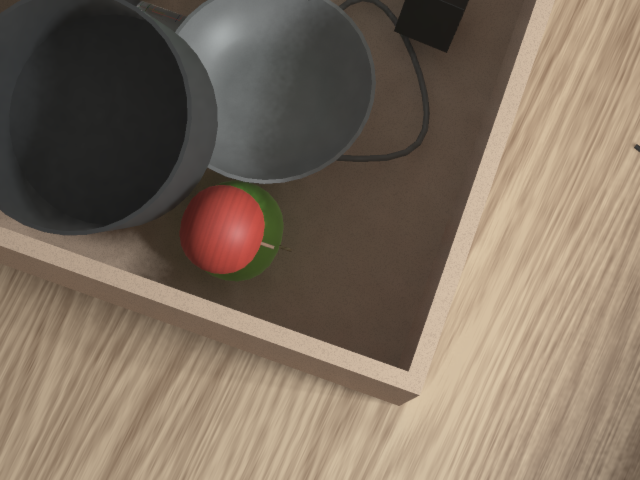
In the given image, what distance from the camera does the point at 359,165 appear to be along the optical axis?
1.096 meters

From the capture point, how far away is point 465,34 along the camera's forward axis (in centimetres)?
111.4

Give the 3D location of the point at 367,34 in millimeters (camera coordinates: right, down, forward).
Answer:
(40, -173, 1114)

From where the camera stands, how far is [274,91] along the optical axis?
105.1 centimetres

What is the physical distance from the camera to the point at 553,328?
42.46 inches

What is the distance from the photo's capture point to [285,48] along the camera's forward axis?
1061 millimetres

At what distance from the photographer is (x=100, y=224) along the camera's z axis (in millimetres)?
1002

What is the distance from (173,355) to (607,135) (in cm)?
40.3

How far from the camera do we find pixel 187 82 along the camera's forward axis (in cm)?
89.7

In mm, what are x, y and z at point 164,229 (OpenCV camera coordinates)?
(-128, -9, 1088)

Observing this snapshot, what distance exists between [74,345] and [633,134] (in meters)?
0.494

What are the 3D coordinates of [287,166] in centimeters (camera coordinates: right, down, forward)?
(-2.5, -5.7, 102.1)

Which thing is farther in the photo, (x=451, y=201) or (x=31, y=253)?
(x=451, y=201)

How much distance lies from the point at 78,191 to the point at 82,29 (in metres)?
0.122

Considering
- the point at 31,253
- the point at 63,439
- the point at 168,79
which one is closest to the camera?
the point at 31,253

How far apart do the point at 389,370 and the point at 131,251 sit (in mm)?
314

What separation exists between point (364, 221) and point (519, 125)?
0.154 m

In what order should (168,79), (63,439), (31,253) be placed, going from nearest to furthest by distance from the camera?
(31,253) → (168,79) → (63,439)

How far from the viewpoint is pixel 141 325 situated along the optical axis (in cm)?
107.8

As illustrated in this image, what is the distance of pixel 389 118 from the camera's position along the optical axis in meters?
1.103

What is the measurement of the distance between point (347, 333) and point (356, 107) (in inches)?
7.28

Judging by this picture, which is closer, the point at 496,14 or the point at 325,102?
the point at 325,102

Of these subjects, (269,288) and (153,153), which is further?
(269,288)
